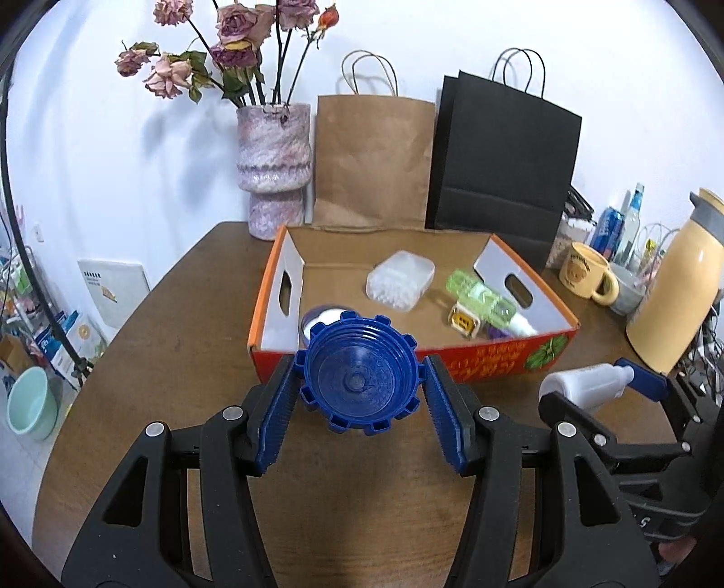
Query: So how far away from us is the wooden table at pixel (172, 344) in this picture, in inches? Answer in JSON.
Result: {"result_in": 10.2}
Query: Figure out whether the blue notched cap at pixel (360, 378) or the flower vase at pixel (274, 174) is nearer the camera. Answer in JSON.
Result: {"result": "blue notched cap"}
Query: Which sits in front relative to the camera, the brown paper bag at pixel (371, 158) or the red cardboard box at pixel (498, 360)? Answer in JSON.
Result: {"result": "red cardboard box"}
